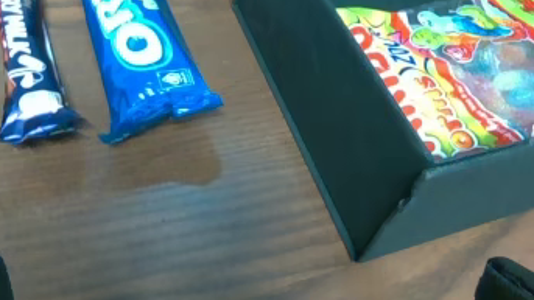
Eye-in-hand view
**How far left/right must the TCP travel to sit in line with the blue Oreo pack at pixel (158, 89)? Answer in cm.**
Relative to the jaws, the side-to-side position of the blue Oreo pack at pixel (158, 89) is 4 cm left.

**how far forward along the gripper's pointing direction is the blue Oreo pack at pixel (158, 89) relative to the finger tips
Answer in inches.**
For the fingertips to be even with the blue Oreo pack at pixel (158, 89), the arm must advance 6 in.

